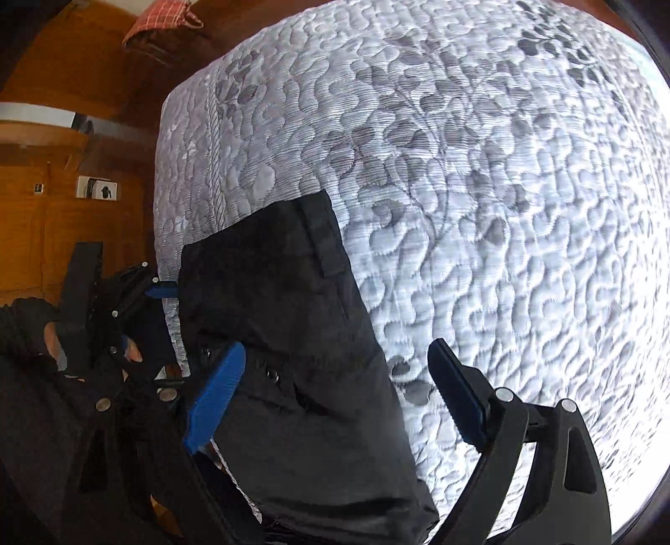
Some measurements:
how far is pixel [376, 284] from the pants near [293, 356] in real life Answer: Looks like 3.1 inches.
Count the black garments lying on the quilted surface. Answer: One
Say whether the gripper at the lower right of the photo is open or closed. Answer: It looks open, with nothing between its jaws.
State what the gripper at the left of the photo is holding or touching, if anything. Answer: It appears to be gripping or touching the black garment.
